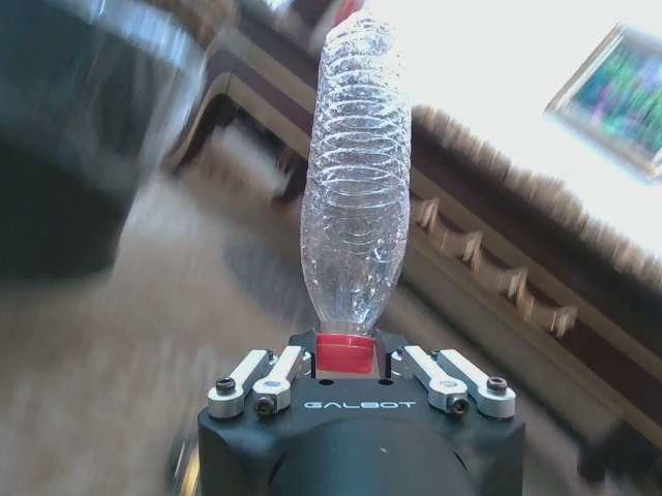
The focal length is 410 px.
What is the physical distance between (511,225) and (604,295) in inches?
7.58

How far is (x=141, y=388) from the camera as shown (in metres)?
0.440

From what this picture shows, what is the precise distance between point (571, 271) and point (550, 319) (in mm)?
95

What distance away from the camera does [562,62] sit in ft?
6.658

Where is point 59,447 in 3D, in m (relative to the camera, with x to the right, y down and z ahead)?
(-0.224, 0.166, 0.337)

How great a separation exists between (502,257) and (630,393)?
1.011ft

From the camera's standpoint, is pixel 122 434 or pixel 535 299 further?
pixel 535 299

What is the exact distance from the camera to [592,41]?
6.539 feet

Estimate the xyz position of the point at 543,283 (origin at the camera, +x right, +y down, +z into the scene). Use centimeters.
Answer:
(39.8, 6.0, 73.9)

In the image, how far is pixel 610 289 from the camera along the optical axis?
688 mm

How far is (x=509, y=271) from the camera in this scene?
0.765 meters

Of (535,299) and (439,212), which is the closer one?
(535,299)

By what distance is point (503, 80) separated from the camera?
7.038 feet

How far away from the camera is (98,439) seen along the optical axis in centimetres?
36.4

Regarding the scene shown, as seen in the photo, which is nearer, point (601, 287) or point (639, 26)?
point (601, 287)

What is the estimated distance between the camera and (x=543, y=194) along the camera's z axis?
70.2 cm

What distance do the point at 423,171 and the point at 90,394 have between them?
0.689 metres
